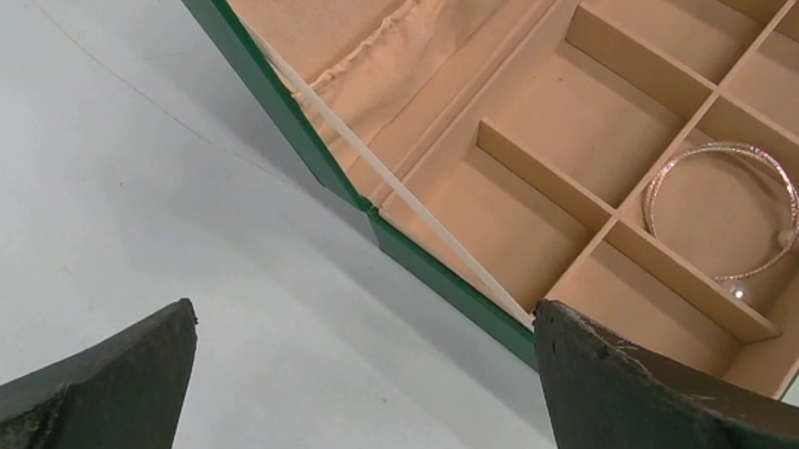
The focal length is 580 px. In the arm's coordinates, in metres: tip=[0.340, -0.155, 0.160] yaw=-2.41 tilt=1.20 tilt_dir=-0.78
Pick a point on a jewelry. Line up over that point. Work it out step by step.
Jewelry: pixel (790, 240)
Where the gripper would land: (408, 375)
Gap right in the image: about 0.182 m
Gap up in the image: about 0.058 m
Image right, in the arm's axes = (cos(yaw), sin(yaw)) = (cos(-2.41), sin(-2.41)) = (-0.744, -0.668)
Image up, in the arm's axes = (-sin(yaw), cos(yaw)) = (0.668, -0.744)
Move = gap right * image right + gap up * image up = 0.182 * (-0.744, -0.668) + 0.058 * (0.668, -0.744) = (-0.097, -0.165) m
Target = tip + move = (0.340, -0.155) + (-0.097, -0.165) = (0.243, -0.320) m
Length of the move = sqrt((-0.097)^2 + (-0.165)^2) = 0.191 m
Lined up before the move (within 0.02 m)? 0.191 >= 0.02, so no
